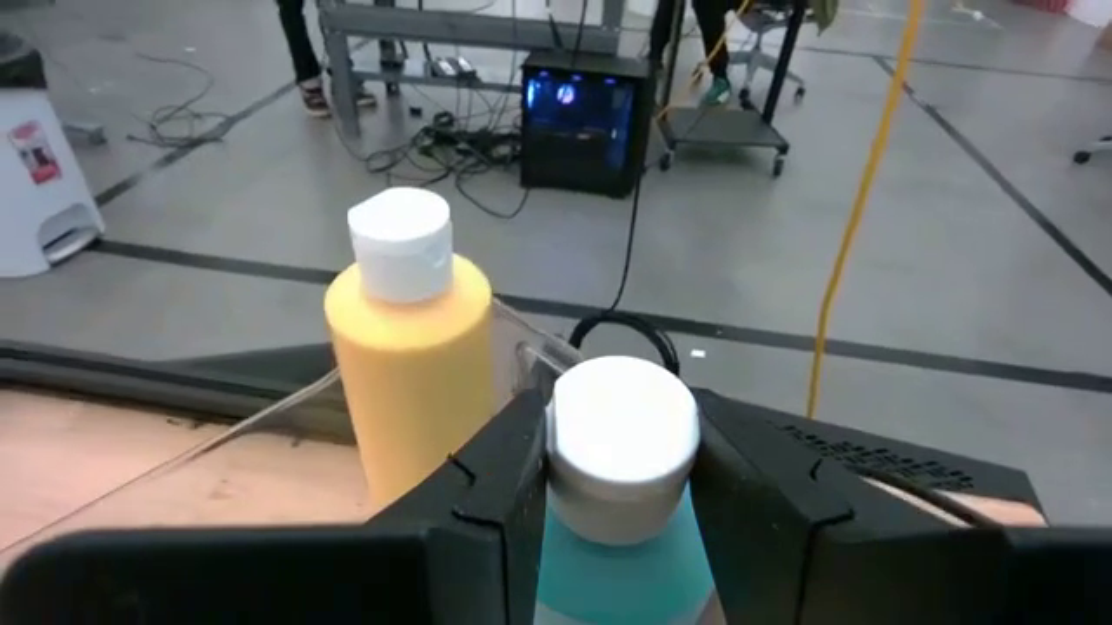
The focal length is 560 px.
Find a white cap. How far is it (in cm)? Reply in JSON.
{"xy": [400, 223], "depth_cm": 15.2}
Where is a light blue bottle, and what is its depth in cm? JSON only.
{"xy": [622, 575], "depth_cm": 10.1}
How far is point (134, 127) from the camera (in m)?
2.546
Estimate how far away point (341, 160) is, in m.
2.391
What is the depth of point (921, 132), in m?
2.990
